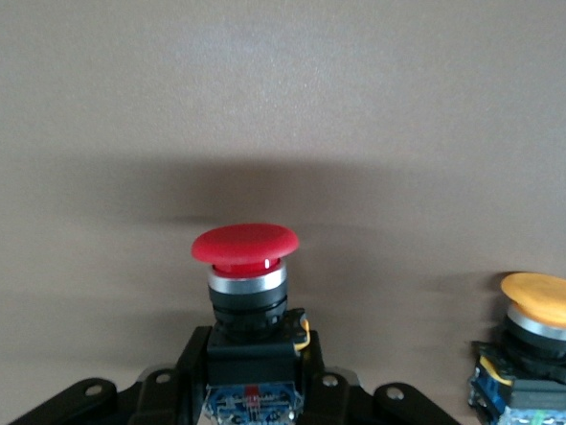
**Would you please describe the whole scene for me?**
Two mushroom-shaped push buttons, one with a red cap and one with a yellow-orange cap, stand against a plain greyish surface. Each sits on a dark base with a blue, circuit-like part below it. Black gripper parts reach in from the bottom edge on either side of the red button's base, and soft shadows fall across the surface.

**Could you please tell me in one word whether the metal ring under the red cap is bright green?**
Silver.

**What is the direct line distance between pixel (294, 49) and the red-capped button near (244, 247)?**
3.5 inches.

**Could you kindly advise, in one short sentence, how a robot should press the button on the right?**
Please push gently and straight down on the centre of its rounded cap, keeping clear of the exposed wiring.

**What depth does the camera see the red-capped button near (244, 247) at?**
5.0 inches.

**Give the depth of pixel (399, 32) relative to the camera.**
6.3 inches.

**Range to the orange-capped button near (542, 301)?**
6.3 inches.

